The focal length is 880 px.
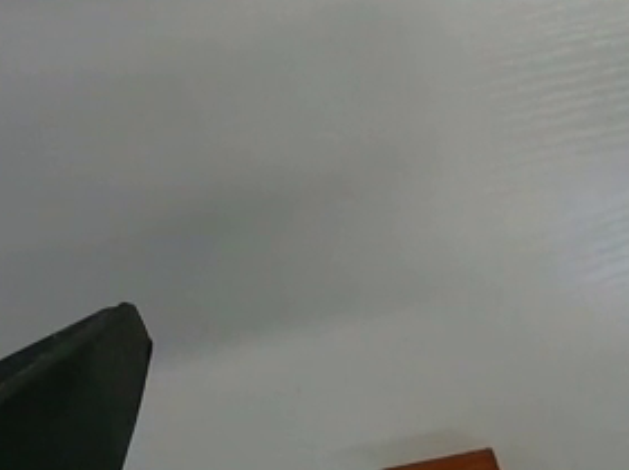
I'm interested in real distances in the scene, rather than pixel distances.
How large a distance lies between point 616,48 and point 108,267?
18.0cm

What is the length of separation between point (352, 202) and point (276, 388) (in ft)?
0.241

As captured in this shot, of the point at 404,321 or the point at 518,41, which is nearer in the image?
the point at 518,41

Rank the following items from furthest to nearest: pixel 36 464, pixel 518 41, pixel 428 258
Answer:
pixel 428 258 → pixel 518 41 → pixel 36 464

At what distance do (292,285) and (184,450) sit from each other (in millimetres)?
75

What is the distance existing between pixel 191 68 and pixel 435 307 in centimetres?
11.3

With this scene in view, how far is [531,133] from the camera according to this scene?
0.281 metres

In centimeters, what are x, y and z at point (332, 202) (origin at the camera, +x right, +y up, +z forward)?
(0.6, 1.1, 29.0)

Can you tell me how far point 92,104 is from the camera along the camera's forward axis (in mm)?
280

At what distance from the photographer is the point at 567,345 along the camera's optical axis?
0.308 m

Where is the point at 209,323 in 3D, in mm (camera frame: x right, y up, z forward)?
(-35, -30, 305)

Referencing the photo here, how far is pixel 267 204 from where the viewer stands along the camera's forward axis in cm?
29.0

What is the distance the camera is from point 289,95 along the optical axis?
0.278 metres

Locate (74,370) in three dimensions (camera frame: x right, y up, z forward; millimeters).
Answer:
(-33, -19, 127)

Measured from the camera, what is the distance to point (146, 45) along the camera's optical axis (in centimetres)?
27.3

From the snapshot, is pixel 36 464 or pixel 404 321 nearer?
pixel 36 464

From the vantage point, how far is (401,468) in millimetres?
323

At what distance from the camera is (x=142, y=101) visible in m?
0.279

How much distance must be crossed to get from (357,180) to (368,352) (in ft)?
0.207

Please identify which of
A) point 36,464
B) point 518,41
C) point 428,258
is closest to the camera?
point 36,464

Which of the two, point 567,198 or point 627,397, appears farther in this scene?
point 627,397

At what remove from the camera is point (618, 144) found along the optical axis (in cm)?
28.2
